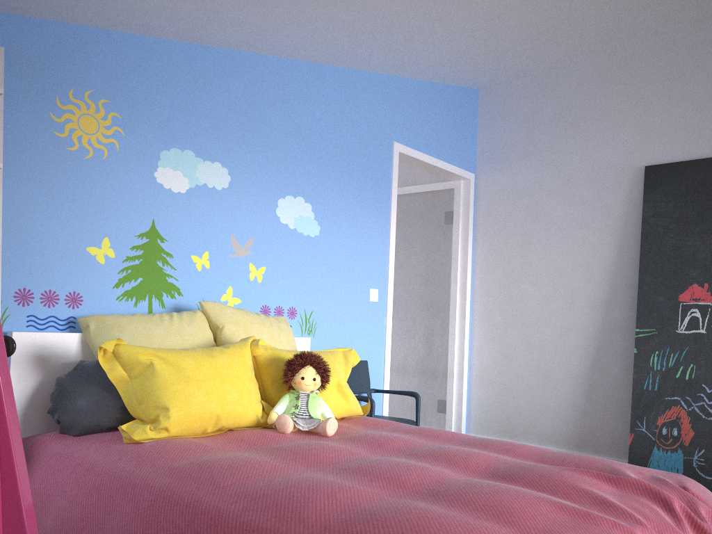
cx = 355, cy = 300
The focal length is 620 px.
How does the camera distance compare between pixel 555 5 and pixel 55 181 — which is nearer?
pixel 55 181

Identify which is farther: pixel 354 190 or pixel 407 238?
pixel 407 238

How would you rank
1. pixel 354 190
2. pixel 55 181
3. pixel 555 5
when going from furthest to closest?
1. pixel 354 190
2. pixel 555 5
3. pixel 55 181

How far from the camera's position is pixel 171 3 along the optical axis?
2.44 metres

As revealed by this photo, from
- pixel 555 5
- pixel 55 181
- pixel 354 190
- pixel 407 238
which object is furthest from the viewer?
pixel 407 238

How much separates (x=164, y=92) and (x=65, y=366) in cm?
132

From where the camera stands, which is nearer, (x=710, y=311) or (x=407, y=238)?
(x=710, y=311)

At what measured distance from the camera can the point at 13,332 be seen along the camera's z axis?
230 centimetres

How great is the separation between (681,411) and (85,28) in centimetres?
372

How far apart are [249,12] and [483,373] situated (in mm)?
3139

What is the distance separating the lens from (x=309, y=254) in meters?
3.55

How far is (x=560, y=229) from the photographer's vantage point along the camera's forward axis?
4.42 meters

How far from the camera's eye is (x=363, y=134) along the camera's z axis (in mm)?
3899

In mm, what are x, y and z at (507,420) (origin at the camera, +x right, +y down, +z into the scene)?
(1134, 895, 4615)

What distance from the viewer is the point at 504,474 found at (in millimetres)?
1840

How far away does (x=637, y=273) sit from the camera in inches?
160

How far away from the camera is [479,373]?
4.79 m

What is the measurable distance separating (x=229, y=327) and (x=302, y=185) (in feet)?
3.64

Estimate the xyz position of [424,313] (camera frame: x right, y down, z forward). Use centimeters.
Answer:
(56, 11, 502)

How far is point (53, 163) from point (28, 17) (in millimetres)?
563

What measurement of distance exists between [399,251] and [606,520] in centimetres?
383

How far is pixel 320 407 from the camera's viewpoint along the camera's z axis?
96.4 inches

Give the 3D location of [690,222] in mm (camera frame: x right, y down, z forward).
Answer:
(2063, -486, 3801)
